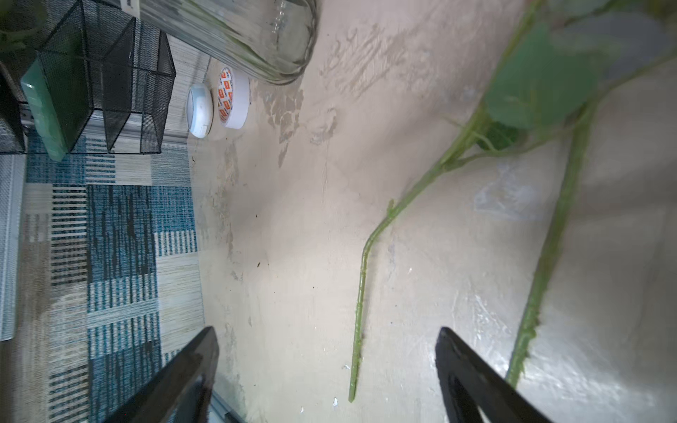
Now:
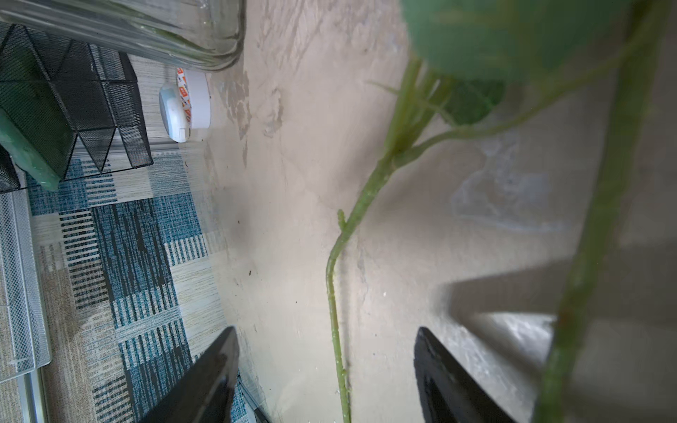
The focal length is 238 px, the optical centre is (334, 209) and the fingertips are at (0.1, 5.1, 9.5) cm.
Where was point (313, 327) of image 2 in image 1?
[328, 310]
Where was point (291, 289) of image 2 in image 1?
[310, 275]
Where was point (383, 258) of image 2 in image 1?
[413, 241]
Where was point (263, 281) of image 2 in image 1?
[275, 271]
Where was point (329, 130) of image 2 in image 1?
[381, 146]
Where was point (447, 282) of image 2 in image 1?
[464, 256]
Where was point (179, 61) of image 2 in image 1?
[244, 69]
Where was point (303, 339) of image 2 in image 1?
[314, 323]
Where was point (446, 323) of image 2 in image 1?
[460, 288]
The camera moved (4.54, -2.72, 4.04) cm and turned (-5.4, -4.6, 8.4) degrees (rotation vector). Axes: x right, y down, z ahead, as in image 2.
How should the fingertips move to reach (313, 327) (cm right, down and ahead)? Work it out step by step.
Match in image 1: (328, 310)
Lens distortion: small
Corrected for the turn = (328, 310) rotated by (5.4, 4.6, -8.4) degrees = (360, 283)
Shift in x = 360 − 313 = 47 px
Pixels from centre = 360 − 334 = 26 px
Depth = (focal length × move right − pixels from centre × move ahead) / shift = (238 × 4.54 − 26 × 4.04) / 47 = (1080.52 − 105.04) / 47 = 975.48 / 47 = 20.8 cm
Right of the camera ≈ -1.9 cm
Down from the camera ≈ 9.6 cm
From the fingertips = (right, down, depth) − fingertips = (-1.9, 9.6, 20.8) − (0.1, 5.1, 9.5) = (-2.0, 4.5, 11.3) cm
Between the fingers? no
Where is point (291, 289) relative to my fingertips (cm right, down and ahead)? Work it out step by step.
Match in image 1: (310, 275)
Lens distortion: small
Corrected for the turn = (310, 275) rotated by (5.4, 4.6, -8.4) degrees = (337, 253)
Shift in x = 337 − 291 = 46 px
Pixels from centre = 337 − 334 = 3 px
Depth = (focal length × move right − pixels from centre × move ahead) / shift = (238 × 4.54 − 3 × 4.04) / 46 = (1080.52 − 12.12) / 46 = 1068.4 / 46 = 23.2 cm
Right of the camera ≈ -4.2 cm
Down from the camera ≈ 7.3 cm
From the fingertips = (right, down, depth) − fingertips = (-4.2, 7.3, 23.2) − (0.1, 5.1, 9.5) = (-4.3, 2.2, 13.7) cm
Between the fingers? no
